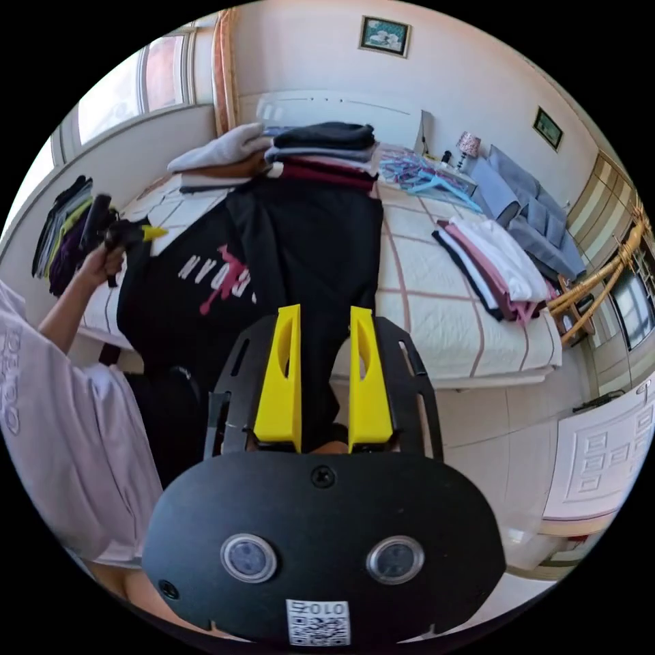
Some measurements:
[request] Ranking pixel (177, 378) and pixel (454, 287) by distance from the camera, which comes out farther?
[reply] Looks like pixel (454, 287).
[request] Please determine whether pixel (203, 327) is closer to the camera than pixel (362, 252). Write 1 for yes and 0 for no.
[reply] 1
[request] Determine the distance from pixel (362, 252) to pixel (471, 403).
[reply] Straight line: 913 millimetres.
